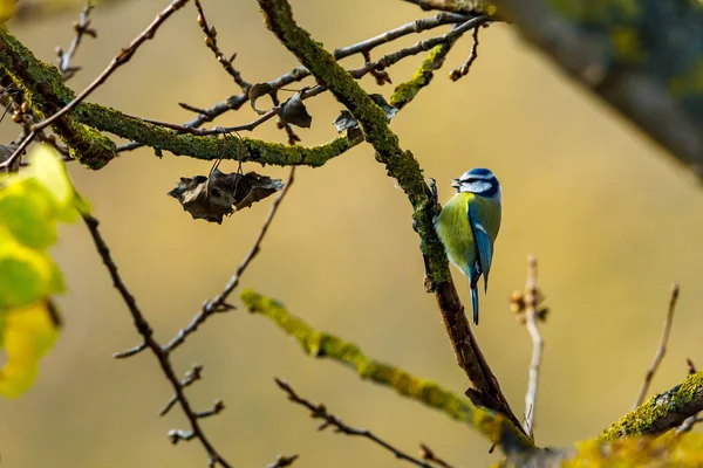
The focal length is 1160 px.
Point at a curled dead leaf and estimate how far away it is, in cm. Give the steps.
Location: (223, 193)
Endpoints: (170, 195), (282, 185)
Size in the image = √((282 − 170)² + (195 − 185)²) = 112 px
Real size ≈ 9.3 cm
Distance from the camera = focal length × real size ÷ size in the image = 1160 × 9.3 ÷ 112 = 96.3 cm
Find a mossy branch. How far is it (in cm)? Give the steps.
Location: (386, 373)
Endpoints: (240, 296), (531, 446)
Size in the image = √((531 − 240)² + (446 − 296)²) = 327 px
Real size ≈ 20.2 cm
Distance from the camera = focal length × real size ÷ size in the image = 1160 × 20.2 ÷ 327 = 71.7 cm
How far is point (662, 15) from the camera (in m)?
0.624
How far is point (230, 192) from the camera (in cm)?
96.1
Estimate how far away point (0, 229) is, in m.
0.662
